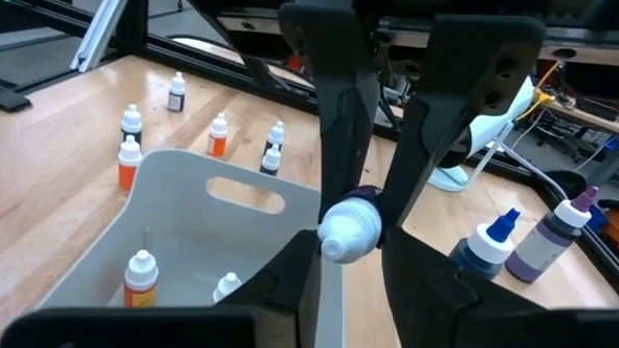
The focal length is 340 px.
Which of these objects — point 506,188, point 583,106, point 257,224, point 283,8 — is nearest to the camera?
point 283,8

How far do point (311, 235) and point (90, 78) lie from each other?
0.474 meters

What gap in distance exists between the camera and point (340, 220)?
9.6 cm

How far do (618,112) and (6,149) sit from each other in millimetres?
2841

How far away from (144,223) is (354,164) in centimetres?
17.4

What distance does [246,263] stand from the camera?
0.269 meters

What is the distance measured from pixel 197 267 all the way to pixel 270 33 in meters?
0.180

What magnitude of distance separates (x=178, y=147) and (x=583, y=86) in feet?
1.160

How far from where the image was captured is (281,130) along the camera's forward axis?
0.390 metres

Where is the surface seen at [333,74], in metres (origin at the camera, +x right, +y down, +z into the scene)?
(0.009, -0.035, 0.119)

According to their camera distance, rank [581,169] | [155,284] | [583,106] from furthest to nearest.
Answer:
[581,169] > [583,106] > [155,284]

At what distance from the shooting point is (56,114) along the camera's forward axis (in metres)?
0.363

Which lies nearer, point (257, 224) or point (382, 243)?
point (382, 243)

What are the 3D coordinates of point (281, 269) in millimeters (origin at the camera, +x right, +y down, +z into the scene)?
(-6, 21, 73)

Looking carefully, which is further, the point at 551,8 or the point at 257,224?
the point at 257,224

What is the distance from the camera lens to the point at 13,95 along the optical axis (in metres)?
0.354

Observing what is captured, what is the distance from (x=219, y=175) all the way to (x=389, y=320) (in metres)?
0.173

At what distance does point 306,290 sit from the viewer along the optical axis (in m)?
0.066

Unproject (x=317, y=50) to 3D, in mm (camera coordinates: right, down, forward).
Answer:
(3, -42, 117)

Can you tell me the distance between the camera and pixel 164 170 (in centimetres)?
23.0

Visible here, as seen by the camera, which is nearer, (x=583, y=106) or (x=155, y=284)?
(x=155, y=284)

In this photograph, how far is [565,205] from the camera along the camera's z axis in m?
0.319

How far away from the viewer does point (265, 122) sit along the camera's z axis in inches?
19.25
